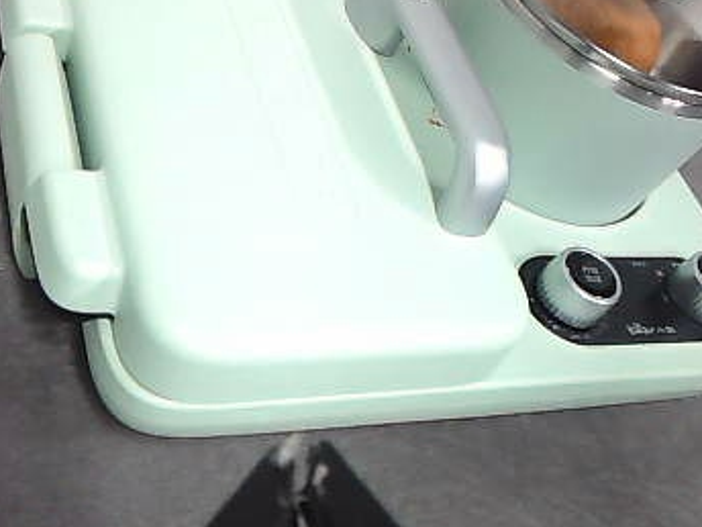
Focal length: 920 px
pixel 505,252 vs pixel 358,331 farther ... Pixel 505,252.
